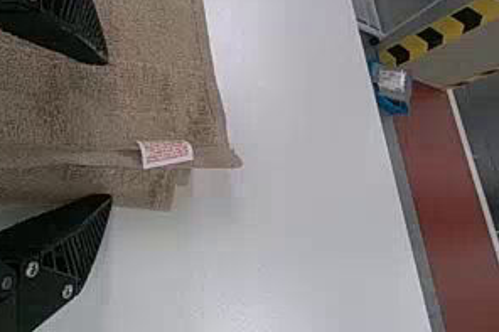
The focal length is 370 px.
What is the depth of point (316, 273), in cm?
26.8
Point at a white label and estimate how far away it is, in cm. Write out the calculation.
Location: (166, 152)
Edges: (140, 155), (193, 155)
Span in the image = 193 - 140 = 53 px
True span ≈ 3.2 cm
Depth = focal length × true span / span in the image = 370 × 3.2 / 53 = 22.3 cm
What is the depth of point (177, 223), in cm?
21.7
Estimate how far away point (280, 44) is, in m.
0.332
